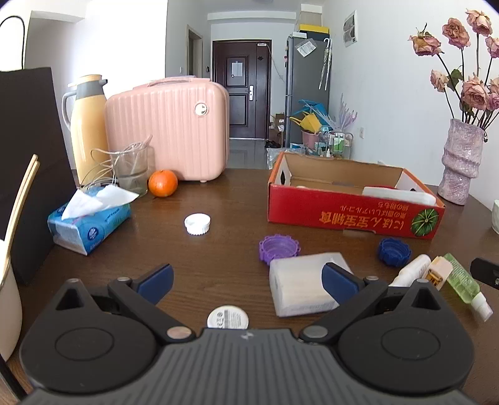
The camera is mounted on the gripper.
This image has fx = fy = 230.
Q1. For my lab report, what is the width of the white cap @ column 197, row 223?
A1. Somewhere near 4.1 centimeters.

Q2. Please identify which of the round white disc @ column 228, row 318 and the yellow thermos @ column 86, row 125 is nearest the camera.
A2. The round white disc, it seems.

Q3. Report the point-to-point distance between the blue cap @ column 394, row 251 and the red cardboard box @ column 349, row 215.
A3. Straight line: 9.5 centimeters.

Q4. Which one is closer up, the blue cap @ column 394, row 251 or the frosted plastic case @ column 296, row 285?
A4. That's the frosted plastic case.

